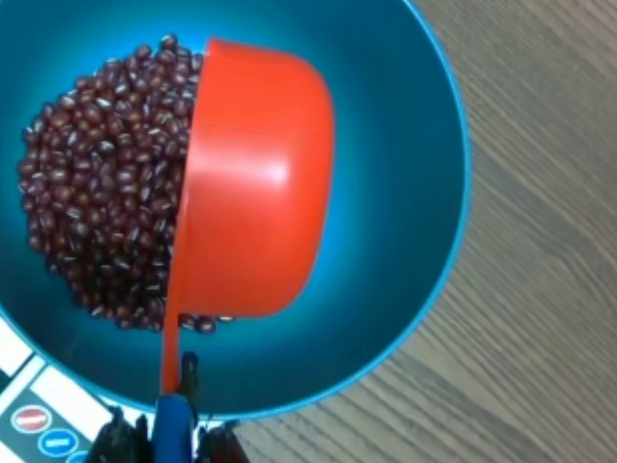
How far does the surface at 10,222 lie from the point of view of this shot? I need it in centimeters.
21.3 centimeters from the camera.
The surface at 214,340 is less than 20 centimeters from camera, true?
Nope
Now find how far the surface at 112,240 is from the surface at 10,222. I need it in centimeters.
My estimate is 3.7 centimeters.
